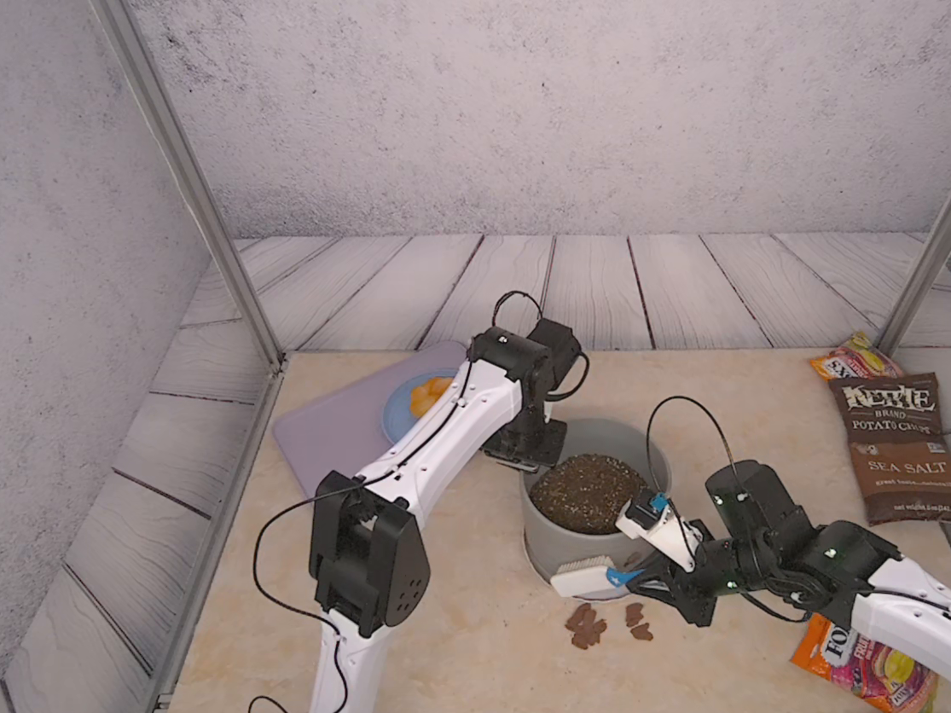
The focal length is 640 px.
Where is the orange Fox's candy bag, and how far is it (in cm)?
(859, 360), 117.7 cm
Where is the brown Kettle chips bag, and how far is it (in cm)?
(903, 467), 103.4 cm
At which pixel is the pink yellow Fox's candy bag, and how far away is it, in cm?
(886, 680), 81.7 cm
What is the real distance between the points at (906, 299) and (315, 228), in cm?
103.7
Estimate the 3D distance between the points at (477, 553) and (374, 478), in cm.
46.4
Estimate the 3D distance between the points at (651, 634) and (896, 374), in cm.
68.2
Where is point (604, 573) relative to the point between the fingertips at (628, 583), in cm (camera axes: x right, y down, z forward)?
-2.6, -0.6, 2.0
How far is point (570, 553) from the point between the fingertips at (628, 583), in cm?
8.6
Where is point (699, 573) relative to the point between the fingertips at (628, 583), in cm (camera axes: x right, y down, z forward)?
6.2, -3.6, -8.9
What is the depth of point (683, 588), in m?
0.66
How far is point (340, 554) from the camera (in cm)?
56.6
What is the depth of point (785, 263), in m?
1.12
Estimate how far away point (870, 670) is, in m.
0.83
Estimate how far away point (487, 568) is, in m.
0.95
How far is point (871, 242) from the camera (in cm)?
109.2
